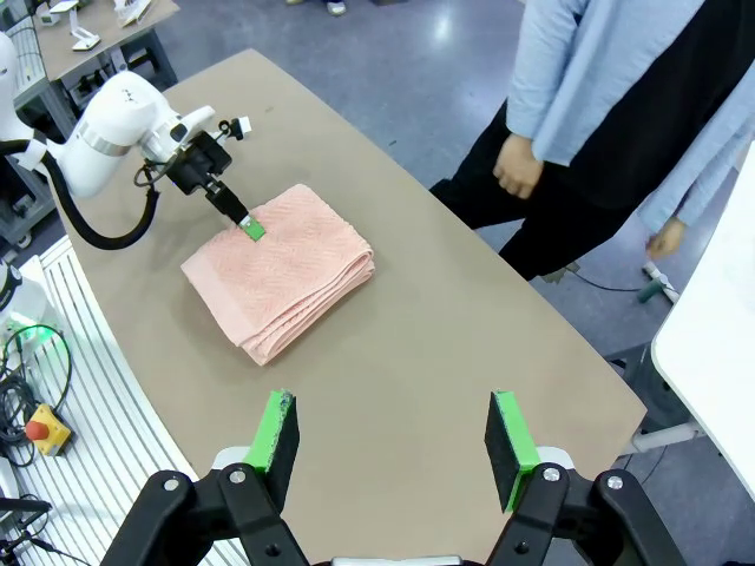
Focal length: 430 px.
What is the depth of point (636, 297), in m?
1.703
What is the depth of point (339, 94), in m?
2.091
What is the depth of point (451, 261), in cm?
70.4
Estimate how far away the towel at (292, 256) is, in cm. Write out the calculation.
Physical size ~ 24.5 cm
Edges: (216, 319), (340, 217)
Size in pixels = sqrt((340 - 216)**2 + (319 - 217)**2) = 161 px
Depth = focal length * physical size / size in pixels = 430 * 24.5 / 161 = 65.4 cm
